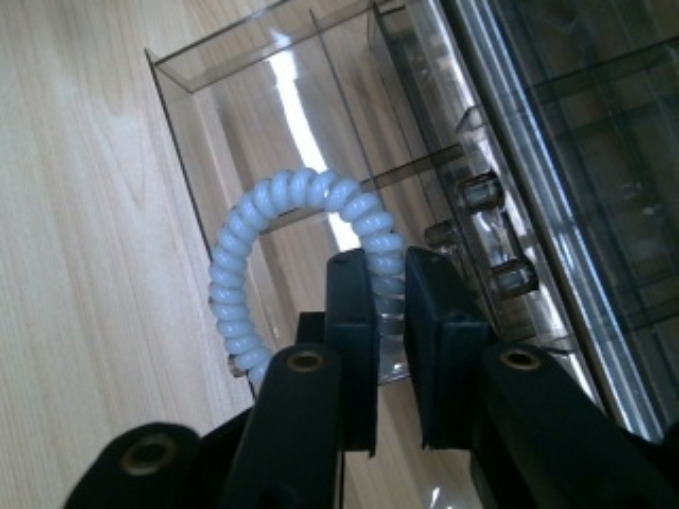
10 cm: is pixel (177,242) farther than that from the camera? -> yes
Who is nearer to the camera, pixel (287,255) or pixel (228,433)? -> pixel (228,433)
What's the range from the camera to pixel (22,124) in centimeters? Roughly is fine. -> ~23 cm
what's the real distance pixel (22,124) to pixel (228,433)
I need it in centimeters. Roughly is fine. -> ~24 cm
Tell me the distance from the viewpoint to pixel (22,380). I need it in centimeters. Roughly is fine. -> ~22 cm
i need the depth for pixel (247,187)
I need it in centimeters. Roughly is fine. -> ~22 cm
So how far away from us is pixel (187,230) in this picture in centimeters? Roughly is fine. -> ~22 cm
